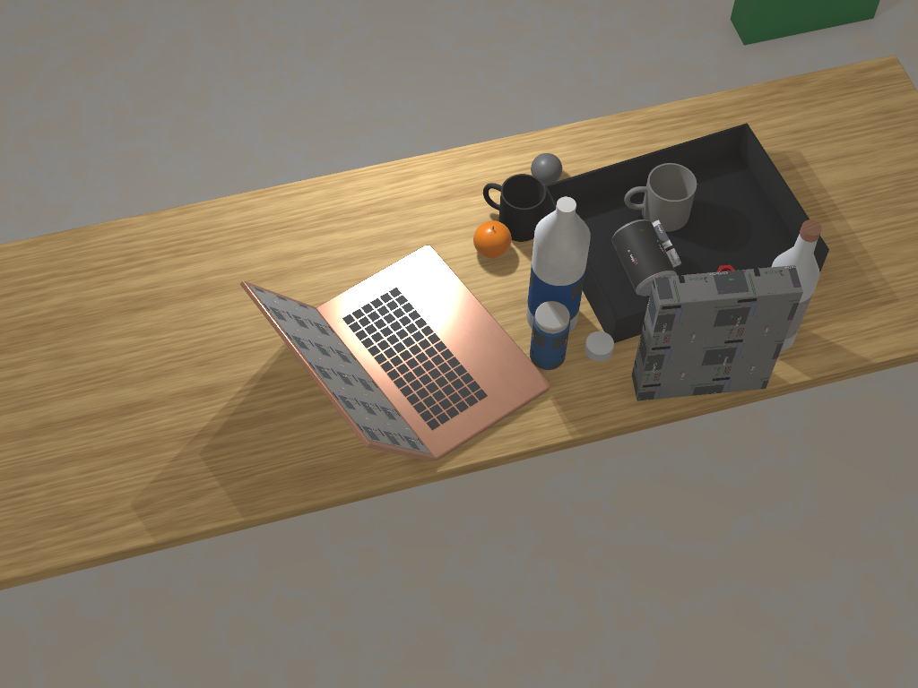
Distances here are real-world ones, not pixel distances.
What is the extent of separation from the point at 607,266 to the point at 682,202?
0.558 feet

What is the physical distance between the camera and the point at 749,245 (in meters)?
2.555

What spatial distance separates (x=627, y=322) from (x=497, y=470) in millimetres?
754

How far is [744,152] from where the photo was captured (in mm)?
2647

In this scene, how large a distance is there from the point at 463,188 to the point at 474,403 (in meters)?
0.454

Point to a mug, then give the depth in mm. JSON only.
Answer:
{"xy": [666, 196], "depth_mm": 2604}

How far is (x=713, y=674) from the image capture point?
283.3 cm

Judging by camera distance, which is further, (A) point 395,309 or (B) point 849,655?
(B) point 849,655

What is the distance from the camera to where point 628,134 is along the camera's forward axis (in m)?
2.688

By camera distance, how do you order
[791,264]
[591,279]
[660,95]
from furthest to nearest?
[660,95] > [591,279] > [791,264]

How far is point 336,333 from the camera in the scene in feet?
7.978

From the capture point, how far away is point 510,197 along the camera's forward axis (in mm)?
2559

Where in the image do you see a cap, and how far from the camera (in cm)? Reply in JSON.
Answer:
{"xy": [599, 346], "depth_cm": 241.6}

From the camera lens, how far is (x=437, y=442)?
2327 mm

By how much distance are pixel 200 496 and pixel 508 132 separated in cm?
157.3

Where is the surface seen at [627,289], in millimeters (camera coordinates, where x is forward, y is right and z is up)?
(2500, 291, 94)

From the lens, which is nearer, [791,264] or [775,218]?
[791,264]

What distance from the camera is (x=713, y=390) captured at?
2.385 metres

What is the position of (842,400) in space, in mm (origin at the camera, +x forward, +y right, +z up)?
(3165, 837, -124)
